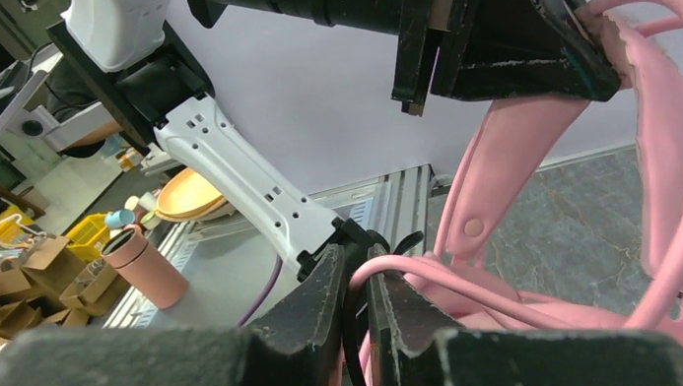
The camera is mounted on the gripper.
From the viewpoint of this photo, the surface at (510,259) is 0.479 meters away.
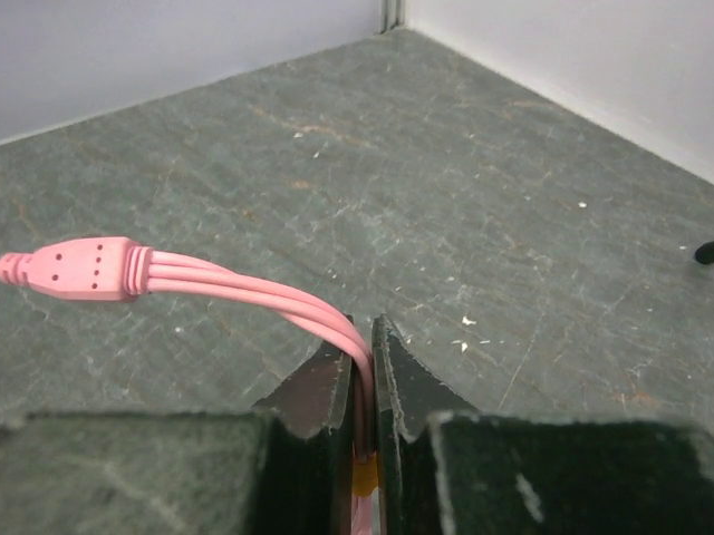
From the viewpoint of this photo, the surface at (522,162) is 0.534 meters away.
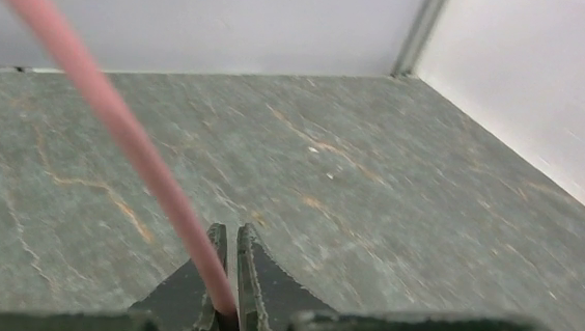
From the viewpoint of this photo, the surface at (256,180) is 0.454 meters away.
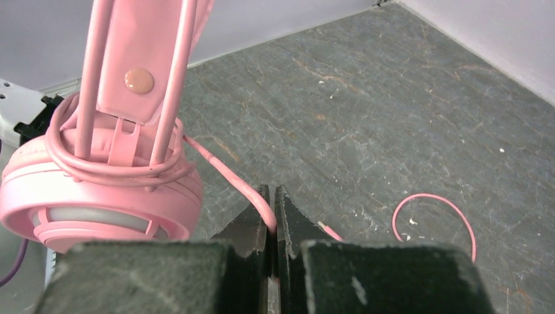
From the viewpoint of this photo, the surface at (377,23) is 0.672 meters away.
